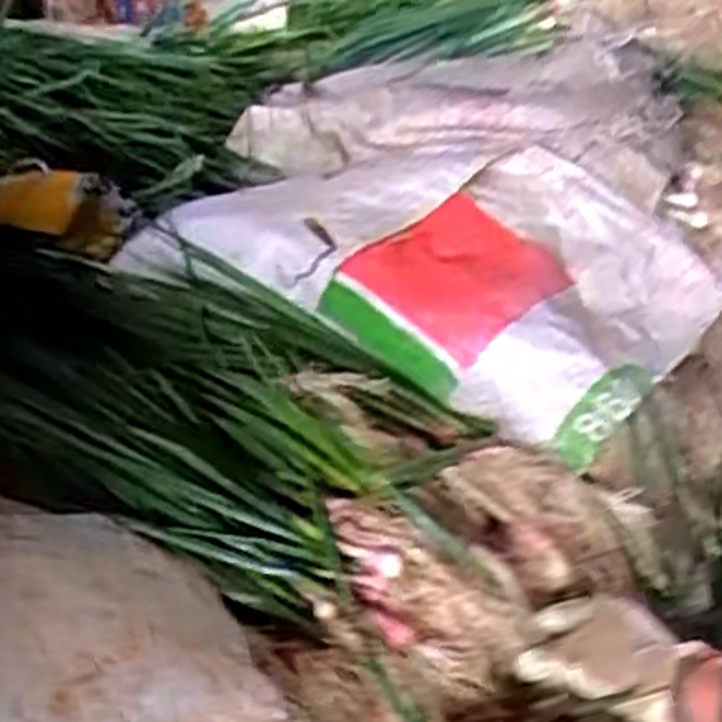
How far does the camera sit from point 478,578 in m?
0.68

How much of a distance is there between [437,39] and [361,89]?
19.4 centimetres

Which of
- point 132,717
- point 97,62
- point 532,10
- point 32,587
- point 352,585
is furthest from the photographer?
point 532,10

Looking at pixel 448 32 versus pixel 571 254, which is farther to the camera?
pixel 448 32

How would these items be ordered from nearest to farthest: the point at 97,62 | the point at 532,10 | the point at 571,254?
the point at 571,254 < the point at 97,62 < the point at 532,10

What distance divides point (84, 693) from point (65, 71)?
0.73 m

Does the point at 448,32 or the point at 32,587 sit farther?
the point at 448,32

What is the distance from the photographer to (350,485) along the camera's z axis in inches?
28.66

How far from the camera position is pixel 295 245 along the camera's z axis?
0.93 m

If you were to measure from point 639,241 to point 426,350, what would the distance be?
259 millimetres

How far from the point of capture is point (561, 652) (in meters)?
0.62

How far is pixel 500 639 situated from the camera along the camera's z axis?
2.195 feet

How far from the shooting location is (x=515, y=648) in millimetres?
676

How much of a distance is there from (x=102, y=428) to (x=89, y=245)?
0.41 metres

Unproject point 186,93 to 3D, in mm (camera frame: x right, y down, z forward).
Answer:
(-208, -317, 1238)

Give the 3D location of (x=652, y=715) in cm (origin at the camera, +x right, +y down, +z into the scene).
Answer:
(15.6, 19.0, 55.9)

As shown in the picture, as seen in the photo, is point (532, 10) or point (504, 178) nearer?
point (504, 178)

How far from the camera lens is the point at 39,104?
3.325ft

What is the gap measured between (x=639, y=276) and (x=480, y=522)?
0.32 metres

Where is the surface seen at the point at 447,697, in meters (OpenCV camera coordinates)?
(0.053, 0.207, 0.636)

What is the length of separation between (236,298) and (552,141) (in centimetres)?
35.4

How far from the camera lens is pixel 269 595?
66.0 cm

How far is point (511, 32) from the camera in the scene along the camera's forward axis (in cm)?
126.2
